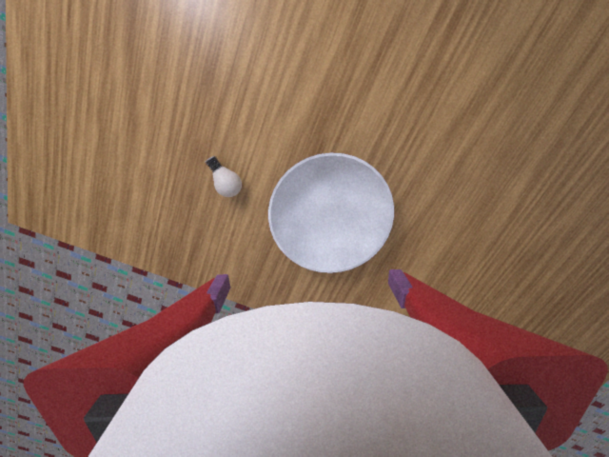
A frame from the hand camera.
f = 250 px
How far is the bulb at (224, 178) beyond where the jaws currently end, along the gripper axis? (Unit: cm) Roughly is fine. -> 22
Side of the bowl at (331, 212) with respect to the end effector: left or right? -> right
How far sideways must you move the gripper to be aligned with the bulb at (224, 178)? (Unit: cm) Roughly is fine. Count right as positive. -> -10
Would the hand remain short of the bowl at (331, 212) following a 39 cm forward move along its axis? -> no
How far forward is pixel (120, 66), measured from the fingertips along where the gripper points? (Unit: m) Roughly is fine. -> 0.26
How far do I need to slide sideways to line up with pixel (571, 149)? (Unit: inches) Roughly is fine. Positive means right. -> 13
